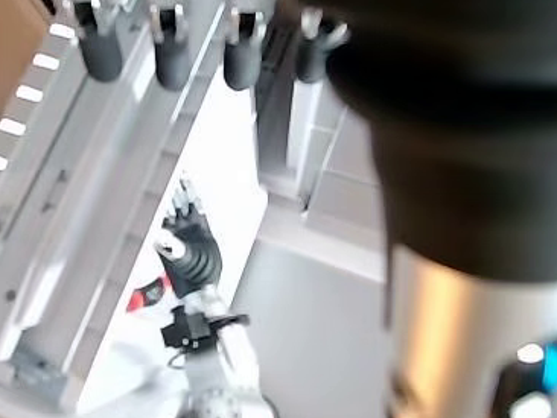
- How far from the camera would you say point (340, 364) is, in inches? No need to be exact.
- 38 in
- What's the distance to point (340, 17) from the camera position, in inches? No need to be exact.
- 3 in
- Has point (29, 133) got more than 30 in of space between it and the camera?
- Nope
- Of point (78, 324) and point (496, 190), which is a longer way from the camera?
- Point (78, 324)
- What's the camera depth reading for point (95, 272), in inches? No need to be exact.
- 13 in
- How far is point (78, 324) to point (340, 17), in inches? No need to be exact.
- 12 in
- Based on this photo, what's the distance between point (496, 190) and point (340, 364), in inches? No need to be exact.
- 38 in
